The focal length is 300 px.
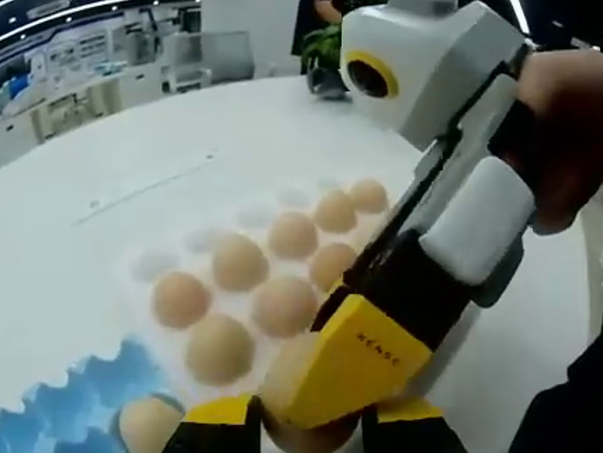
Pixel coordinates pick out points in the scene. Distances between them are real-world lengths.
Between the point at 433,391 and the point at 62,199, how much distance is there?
0.55 metres

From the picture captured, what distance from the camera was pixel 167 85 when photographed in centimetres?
231.4

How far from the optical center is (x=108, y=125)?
670 millimetres

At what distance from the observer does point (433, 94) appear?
0.338 ft

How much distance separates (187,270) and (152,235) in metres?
0.12

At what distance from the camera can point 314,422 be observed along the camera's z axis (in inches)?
3.08

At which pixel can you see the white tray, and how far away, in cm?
(149, 272), 22.0 cm

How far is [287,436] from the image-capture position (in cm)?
9.0

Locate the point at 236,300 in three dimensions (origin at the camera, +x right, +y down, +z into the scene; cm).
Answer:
(-4.6, 5.1, 20.1)

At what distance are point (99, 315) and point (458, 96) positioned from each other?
0.30 metres

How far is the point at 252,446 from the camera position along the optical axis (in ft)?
0.23

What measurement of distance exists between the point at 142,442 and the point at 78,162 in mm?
596

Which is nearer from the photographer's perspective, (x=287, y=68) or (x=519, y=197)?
(x=519, y=197)

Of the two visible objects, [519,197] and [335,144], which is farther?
[335,144]

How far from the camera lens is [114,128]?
2.106ft

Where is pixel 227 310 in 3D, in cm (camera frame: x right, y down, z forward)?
(-5.1, 5.6, 19.4)

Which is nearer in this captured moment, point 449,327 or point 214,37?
point 449,327

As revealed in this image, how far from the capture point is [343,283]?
137 mm
